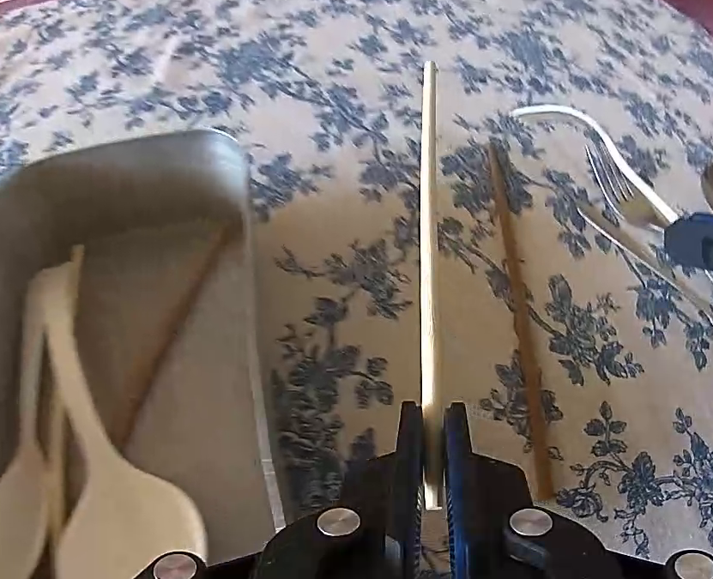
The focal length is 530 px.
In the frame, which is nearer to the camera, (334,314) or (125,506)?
(125,506)

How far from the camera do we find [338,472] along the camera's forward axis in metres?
0.179

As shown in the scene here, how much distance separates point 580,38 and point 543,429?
408mm

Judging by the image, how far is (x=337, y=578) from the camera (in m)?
0.071

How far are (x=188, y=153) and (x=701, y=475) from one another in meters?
0.257

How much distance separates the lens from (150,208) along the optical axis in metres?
0.240

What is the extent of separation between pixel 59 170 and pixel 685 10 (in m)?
1.128

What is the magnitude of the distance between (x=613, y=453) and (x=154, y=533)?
168mm

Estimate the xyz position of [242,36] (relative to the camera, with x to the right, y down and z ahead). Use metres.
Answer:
(-0.102, -0.211, 0.402)

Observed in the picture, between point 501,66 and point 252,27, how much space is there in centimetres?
21.6

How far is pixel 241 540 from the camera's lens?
16.3cm

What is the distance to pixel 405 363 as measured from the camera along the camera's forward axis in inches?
8.18

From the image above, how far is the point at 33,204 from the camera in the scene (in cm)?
21.2

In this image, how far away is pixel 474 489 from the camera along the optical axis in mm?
87

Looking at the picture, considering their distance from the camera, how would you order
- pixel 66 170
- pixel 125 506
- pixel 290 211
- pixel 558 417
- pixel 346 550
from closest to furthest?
pixel 346 550
pixel 125 506
pixel 558 417
pixel 66 170
pixel 290 211

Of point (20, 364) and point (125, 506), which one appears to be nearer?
point (125, 506)

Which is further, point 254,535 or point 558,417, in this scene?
point 558,417

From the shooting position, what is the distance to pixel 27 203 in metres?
0.209

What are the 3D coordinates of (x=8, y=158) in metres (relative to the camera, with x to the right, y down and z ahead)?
(-0.245, -0.088, 0.300)

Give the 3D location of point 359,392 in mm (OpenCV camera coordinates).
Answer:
(1, 39, 199)

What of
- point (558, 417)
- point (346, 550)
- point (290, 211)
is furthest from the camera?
point (290, 211)

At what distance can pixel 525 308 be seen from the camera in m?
0.224

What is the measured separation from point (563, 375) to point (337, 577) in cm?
15.8
